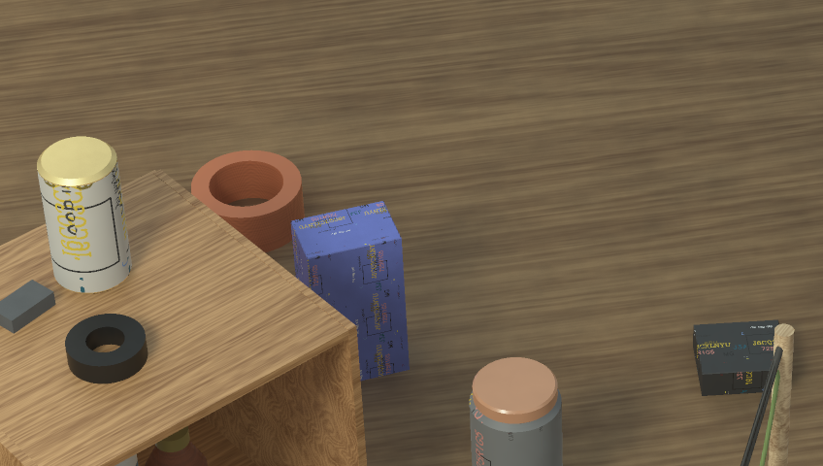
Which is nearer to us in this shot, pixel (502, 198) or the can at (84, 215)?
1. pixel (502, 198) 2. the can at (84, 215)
2. the can at (84, 215)
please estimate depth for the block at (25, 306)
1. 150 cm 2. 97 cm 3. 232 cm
3. 232 cm
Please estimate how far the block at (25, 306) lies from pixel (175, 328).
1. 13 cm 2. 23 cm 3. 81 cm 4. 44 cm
1. 13 cm
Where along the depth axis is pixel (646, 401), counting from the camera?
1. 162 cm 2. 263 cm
2. 263 cm
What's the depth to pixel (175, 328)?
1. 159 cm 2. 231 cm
2. 231 cm
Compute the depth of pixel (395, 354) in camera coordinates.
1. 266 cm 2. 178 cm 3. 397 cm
1. 266 cm
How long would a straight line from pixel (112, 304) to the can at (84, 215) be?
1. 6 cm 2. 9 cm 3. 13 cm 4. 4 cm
2. 9 cm
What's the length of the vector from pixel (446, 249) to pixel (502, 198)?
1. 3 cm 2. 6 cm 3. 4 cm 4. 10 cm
4. 10 cm
